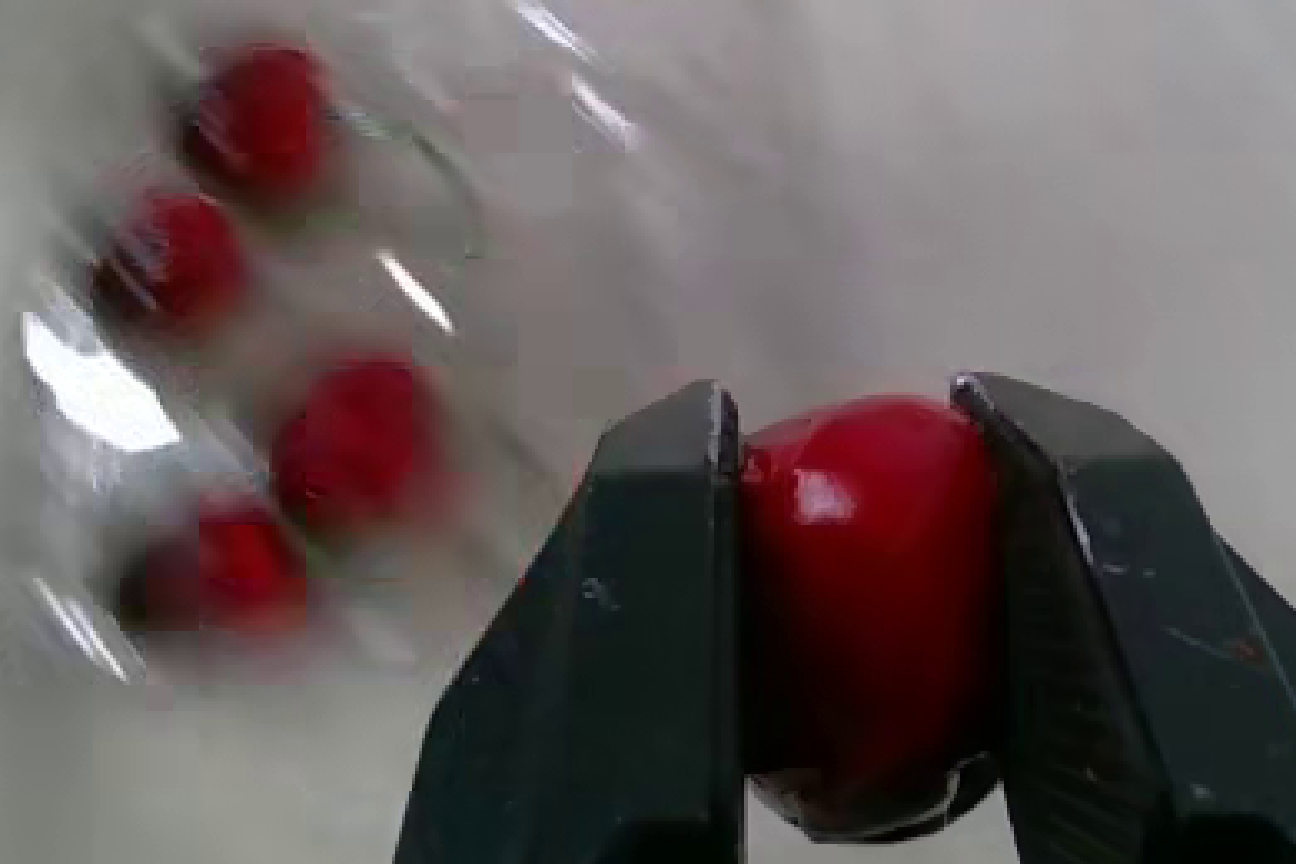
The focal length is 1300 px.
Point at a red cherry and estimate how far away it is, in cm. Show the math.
Pixel: (254, 127)
Edge pixels: (254, 44), (254, 201)
Apparent span = 201 − 44 = 157 px
True span ≈ 3.0 cm
Depth = focal length × true span ÷ apparent span = 1300 × 3.0 ÷ 157 = 24.8 cm
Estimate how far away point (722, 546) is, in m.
0.07
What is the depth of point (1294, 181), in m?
0.27
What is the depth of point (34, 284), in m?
0.24
